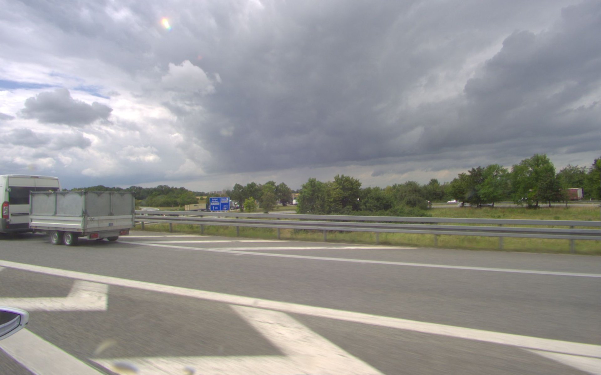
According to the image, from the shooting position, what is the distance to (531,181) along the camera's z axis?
7752cm

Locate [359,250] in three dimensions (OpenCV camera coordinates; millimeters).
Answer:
(1779, 1689, 9393)

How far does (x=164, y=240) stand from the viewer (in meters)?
11.3

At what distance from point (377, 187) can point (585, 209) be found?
1841 inches

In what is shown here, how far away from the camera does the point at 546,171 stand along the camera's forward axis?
76.9 m

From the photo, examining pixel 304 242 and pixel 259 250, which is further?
pixel 304 242

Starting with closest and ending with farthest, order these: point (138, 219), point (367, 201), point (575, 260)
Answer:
point (575, 260)
point (138, 219)
point (367, 201)

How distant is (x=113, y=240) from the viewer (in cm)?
1147

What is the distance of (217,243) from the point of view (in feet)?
34.9

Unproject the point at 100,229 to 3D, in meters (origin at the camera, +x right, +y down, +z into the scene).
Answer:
(-6.29, 1.09, 9.62)

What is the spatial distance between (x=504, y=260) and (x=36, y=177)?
1625 centimetres

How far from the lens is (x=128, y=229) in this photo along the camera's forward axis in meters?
10.6

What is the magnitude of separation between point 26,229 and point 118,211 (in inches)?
178

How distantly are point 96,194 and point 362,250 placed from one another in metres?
8.37

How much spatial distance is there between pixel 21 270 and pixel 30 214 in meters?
6.82

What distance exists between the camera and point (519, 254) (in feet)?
29.4

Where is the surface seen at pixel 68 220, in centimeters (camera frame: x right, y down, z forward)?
(-764, 86, 1009)

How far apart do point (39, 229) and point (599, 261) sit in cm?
1845

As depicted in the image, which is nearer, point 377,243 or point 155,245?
point 155,245

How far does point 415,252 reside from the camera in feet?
30.2

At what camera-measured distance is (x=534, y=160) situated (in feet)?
260

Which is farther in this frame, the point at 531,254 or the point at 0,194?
the point at 0,194

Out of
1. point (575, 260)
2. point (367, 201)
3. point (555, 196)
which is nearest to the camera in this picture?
point (575, 260)
